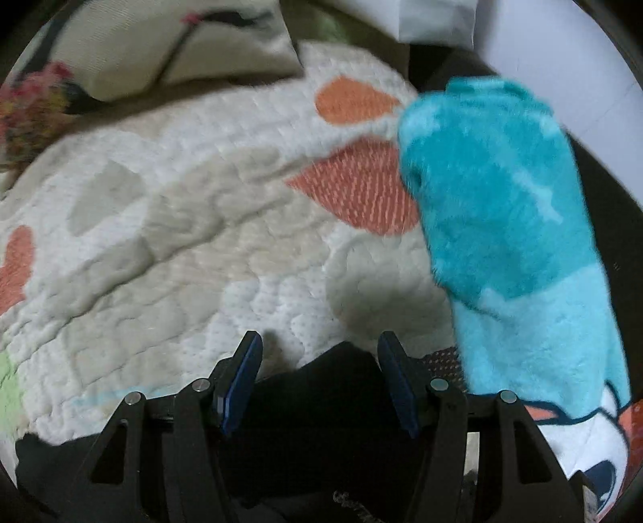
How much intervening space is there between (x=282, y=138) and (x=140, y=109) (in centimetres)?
14.0

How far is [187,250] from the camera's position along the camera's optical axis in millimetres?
129

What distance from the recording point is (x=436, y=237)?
149mm

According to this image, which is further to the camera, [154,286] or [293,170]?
[293,170]

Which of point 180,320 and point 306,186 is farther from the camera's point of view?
point 306,186

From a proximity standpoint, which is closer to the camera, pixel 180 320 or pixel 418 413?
pixel 418 413

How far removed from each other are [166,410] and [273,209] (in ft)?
0.399

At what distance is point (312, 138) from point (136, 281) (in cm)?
15.0

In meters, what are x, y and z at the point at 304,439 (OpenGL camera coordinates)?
(-0.009, -0.094, -0.114)

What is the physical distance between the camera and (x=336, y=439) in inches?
4.50

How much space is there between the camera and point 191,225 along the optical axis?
0.421ft

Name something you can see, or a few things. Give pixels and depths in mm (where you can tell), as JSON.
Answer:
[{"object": "quilted bedspread", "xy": [193, 250], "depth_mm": 131}, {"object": "printed cushion", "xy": [168, 40]}]

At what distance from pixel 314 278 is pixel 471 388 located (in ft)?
0.459

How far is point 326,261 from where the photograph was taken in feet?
0.489

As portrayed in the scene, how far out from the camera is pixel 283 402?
0.398 ft

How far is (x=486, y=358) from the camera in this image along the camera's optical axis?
0.446ft

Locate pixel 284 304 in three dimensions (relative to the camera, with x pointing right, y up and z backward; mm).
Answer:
(-20, -19, -138)

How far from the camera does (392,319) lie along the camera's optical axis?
15.0 centimetres
